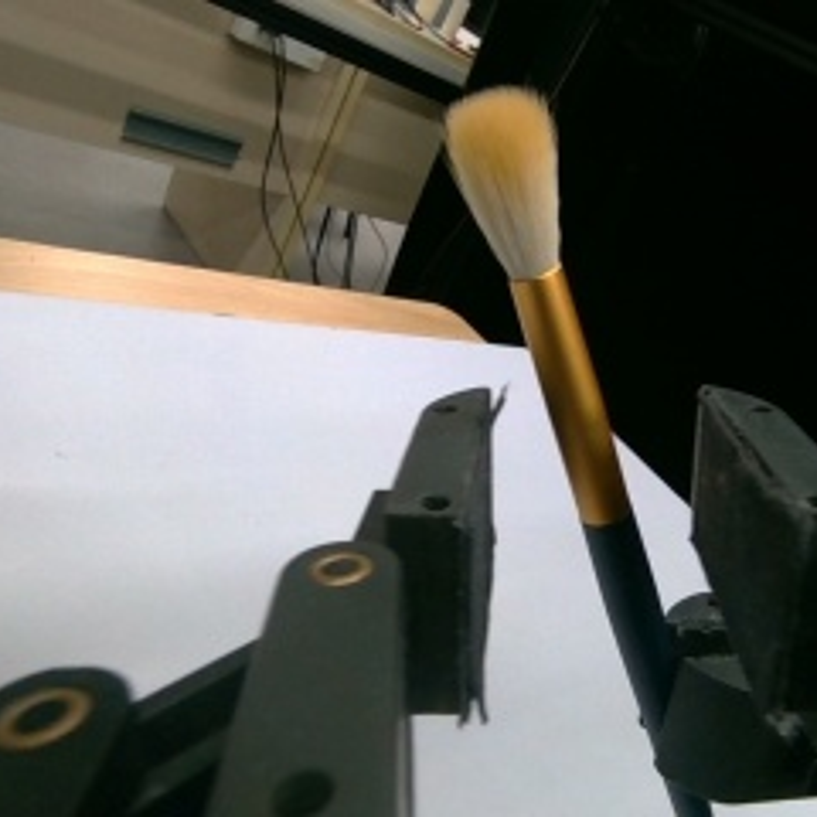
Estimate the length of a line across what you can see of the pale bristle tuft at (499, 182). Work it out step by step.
Real size ≈ 1.1 cm
Opposite edges: (462, 184), (557, 180)
Apparent size = √((557 − 462)² + (184 − 180)²) = 95 px
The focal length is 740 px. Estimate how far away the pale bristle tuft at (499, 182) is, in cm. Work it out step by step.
Depth = focal length × real size ÷ apparent size = 740 × 1.1 ÷ 95 = 8.6 cm
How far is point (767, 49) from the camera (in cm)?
114.1
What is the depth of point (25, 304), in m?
0.354
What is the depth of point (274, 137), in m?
1.477
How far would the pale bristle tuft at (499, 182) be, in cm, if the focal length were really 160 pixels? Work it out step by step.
Depth = focal length × real size ÷ apparent size = 160 × 1.1 ÷ 95 = 1.9 cm
